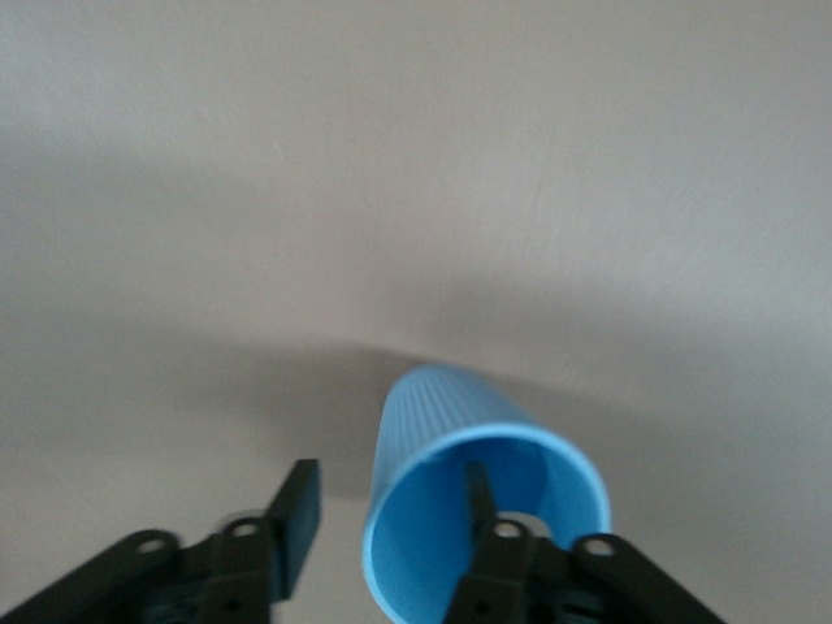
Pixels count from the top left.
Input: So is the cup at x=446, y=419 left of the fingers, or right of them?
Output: Right.
